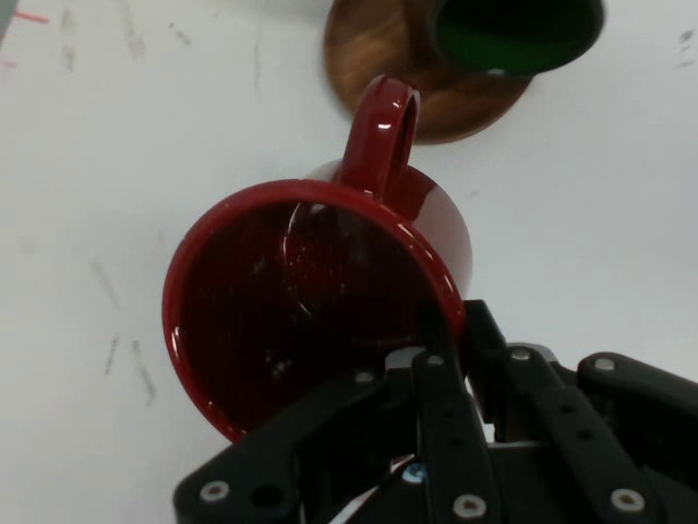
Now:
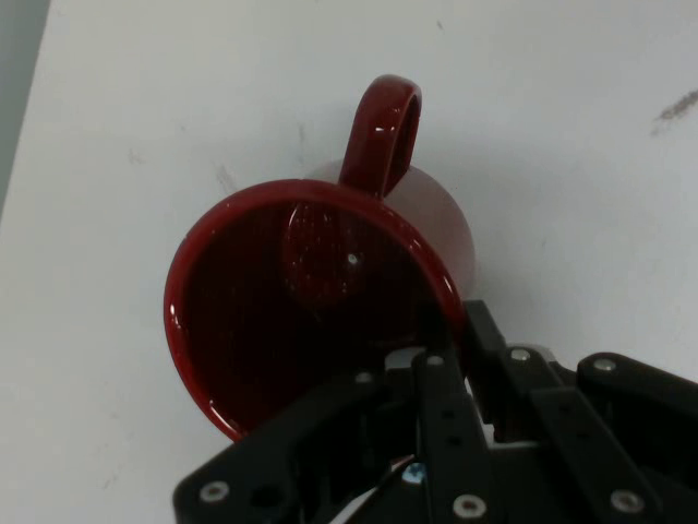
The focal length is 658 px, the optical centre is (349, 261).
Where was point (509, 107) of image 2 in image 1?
hidden
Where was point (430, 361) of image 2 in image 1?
on the gripper
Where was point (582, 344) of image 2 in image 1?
hidden
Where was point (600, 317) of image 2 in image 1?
hidden
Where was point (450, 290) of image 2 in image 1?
moved
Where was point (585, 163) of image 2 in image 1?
hidden
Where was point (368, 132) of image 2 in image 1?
moved
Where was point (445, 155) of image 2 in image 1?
hidden
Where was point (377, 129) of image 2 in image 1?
moved
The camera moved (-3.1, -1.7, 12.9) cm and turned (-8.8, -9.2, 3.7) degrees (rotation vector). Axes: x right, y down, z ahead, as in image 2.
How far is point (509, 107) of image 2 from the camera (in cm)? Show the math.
In image 1: hidden, so can't triangulate
Estimated depth ≈ 29.2 cm
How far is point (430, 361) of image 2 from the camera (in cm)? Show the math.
In image 1: it moves with the camera, so can't triangulate
Estimated depth ≈ 14.9 cm
